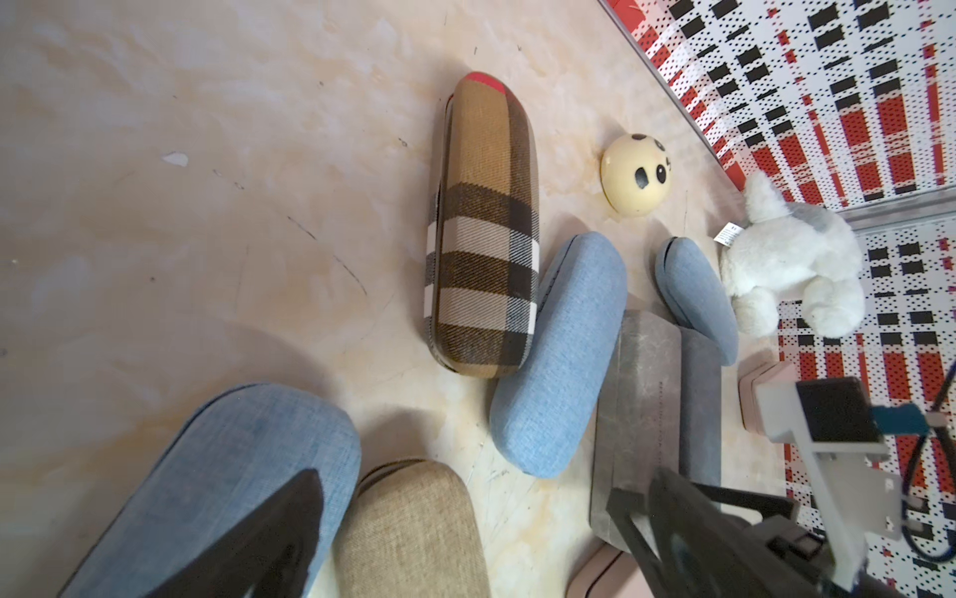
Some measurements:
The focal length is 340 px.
object length the plaid case at 483,245 (centimeters) ... 15.2
the white plush dog camera distance (centimeters) ... 38.9
measured distance the plaid case at 483,245 to the blue fabric case at 542,403 (centimeters) ... 8.7
estimated depth of the plaid case at 483,245 (centimeters) ... 16.4
the plaid case at 483,245 breadth (centimeters) ... 5.9
